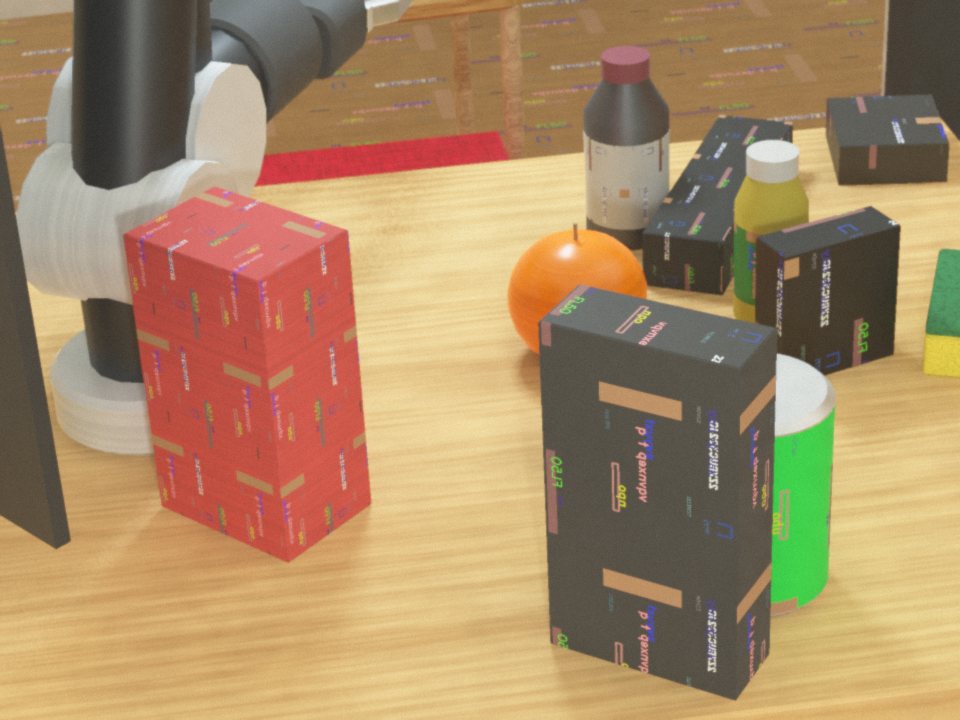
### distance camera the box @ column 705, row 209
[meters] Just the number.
1.36

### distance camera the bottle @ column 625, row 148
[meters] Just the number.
1.36

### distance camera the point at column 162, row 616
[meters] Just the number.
1.08

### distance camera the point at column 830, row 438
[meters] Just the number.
1.03

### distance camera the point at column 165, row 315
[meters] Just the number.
1.09

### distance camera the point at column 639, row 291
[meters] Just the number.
1.25

